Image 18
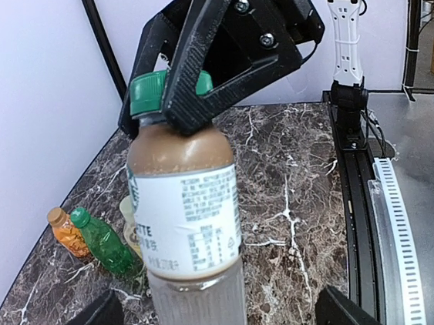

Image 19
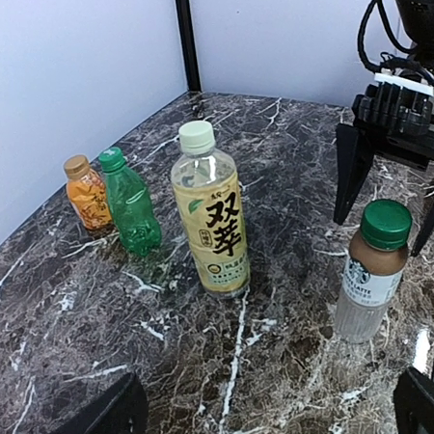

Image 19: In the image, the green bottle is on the left.
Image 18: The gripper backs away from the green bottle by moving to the right.
